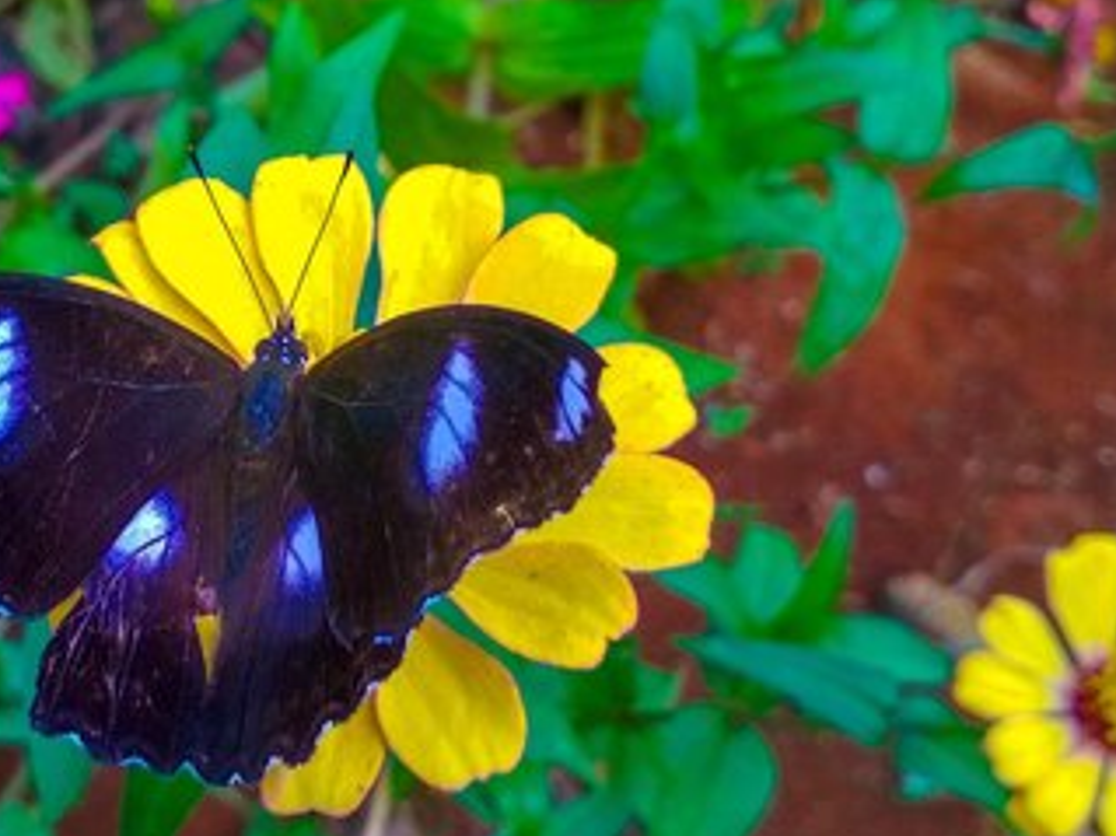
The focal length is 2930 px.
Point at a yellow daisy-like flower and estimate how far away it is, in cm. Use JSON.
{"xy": [505, 582], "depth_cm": 28.9}
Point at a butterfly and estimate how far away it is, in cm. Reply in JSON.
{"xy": [190, 487], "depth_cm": 28.9}
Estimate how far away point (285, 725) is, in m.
0.267
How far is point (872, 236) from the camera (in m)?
0.403
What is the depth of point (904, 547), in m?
0.514
